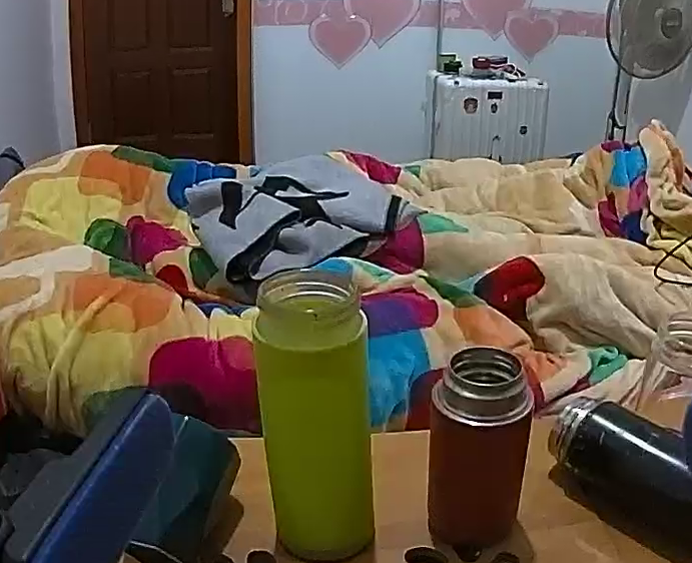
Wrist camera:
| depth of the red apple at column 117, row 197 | Not in frame |
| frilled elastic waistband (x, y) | Frilled elastic waistband not visible |
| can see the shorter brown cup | True |
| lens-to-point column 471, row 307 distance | 29.4 in |
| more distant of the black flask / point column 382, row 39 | Point column 382, row 39 |
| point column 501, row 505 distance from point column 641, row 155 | 36.3 in |
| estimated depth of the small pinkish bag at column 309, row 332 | Not in view |
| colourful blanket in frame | True |
